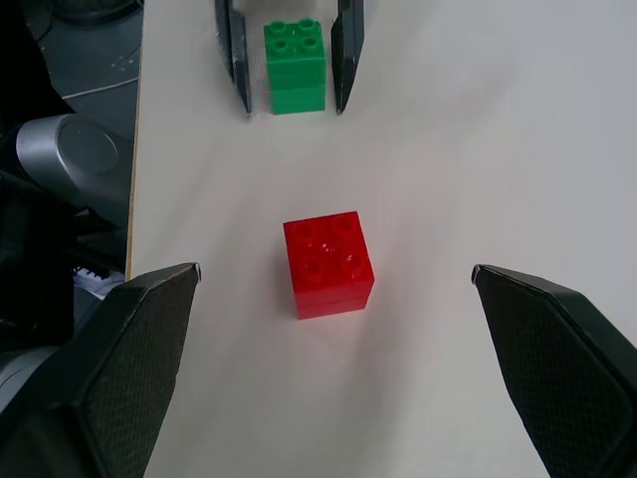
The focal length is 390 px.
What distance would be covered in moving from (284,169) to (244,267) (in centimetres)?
5.9

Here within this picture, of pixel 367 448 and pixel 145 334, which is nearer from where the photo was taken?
pixel 145 334

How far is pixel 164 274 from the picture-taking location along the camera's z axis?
0.085 m

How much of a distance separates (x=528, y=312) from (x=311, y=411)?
0.102 meters

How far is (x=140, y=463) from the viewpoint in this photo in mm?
66

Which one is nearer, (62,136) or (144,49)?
(144,49)

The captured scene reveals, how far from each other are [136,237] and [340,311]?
0.346ft

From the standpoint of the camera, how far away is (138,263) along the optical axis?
18.5cm

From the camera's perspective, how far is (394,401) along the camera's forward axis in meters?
0.153

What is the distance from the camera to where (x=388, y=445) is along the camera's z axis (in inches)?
5.75

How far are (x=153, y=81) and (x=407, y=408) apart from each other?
23.4 cm

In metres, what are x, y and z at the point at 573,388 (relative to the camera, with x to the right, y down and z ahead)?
(0.043, 0.025, 0.064)

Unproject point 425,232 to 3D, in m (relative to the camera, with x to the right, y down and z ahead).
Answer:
(0.053, -0.003, 0.187)

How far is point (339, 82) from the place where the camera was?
0.219 m

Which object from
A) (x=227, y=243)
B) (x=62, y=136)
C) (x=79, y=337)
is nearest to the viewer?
(x=79, y=337)

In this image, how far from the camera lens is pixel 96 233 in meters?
0.410

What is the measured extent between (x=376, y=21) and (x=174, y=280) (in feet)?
0.815

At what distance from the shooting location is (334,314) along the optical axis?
17.1 centimetres

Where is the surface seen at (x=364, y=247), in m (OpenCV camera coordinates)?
(0.019, 0.003, 0.149)

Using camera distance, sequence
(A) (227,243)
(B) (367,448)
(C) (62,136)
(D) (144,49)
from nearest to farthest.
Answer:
(B) (367,448) → (A) (227,243) → (D) (144,49) → (C) (62,136)

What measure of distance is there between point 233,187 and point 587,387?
174mm

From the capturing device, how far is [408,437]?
0.147 m
